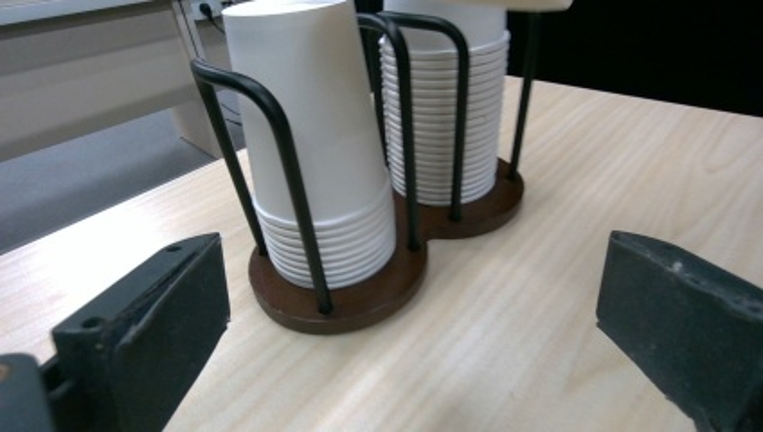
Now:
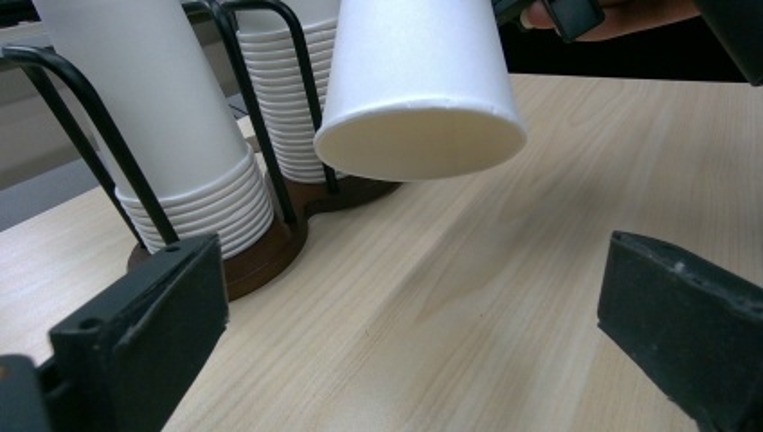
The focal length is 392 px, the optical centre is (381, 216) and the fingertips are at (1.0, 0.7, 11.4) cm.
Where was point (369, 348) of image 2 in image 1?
[517, 414]
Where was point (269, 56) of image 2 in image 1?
[430, 76]
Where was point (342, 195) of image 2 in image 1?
[464, 223]
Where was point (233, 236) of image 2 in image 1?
[363, 263]
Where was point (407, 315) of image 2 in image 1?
[554, 381]
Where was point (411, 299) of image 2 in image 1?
[555, 362]
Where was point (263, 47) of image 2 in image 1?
[426, 66]
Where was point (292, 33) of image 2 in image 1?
[458, 55]
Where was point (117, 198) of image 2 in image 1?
[254, 209]
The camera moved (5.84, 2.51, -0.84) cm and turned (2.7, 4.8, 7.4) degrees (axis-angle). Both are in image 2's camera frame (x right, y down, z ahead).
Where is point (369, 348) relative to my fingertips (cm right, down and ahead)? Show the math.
Match in image 1: (517, 414)
Lens distortion: small
Corrected for the turn = (517, 414) rotated by (-2.7, -4.8, -7.4) degrees = (509, 415)
Parallax in x = 509 - 369 = 140 px
Pixels from centre = 509 - 381 = 128 px
Depth = (focal length * move right - pixels from centre * move ahead) / parallax = (392 * 5.84 - 128 * (-0.84)) / 140 = (2289.28 - (-107.52)) / 140 = 2396.8 / 140 = 17.1 cm
Right of the camera = (x - centre x) * depth / focal length = (369 - 381) * 17.1 / 392 = -0.5 cm
Down from the camera = (y - centre y) * depth / focal length = (348 - 216) * 17.1 / 392 = 5.8 cm
Offset = (right, down, depth) - fingertips = (-0.5, 5.8, 17.1) - (1.0, 0.7, 11.4) = (-1.5, 5.1, 5.7) cm
Would the fingertips close on that exact spot? no
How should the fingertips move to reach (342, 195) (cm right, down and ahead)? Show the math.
Match in image 1: (464, 223)
Lens distortion: small
Corrected for the turn = (464, 223) rotated by (-2.7, -4.8, -7.4) degrees = (432, 233)
Parallax in x = 432 - 342 = 90 px
Pixels from centre = 432 - 381 = 51 px
Depth = (focal length * move right - pixels from centre * move ahead) / parallax = (392 * 5.84 - 51 * (-0.84)) / 90 = (2289.28 - (-42.84)) / 90 = 2332.12 / 90 = 25.9 cm
Right of the camera = (x - centre x) * depth / focal length = (342 - 381) * 25.9 / 392 = -2.6 cm
Down from the camera = (y - centre y) * depth / focal length = (195 - 216) * 25.9 / 392 = -1.4 cm
Offset = (right, down, depth) - fingertips = (-2.6, -1.4, 25.9) - (1.0, 0.7, 11.4) = (-3.6, -2.1, 14.5) cm
Would the fingertips close on that exact spot? no
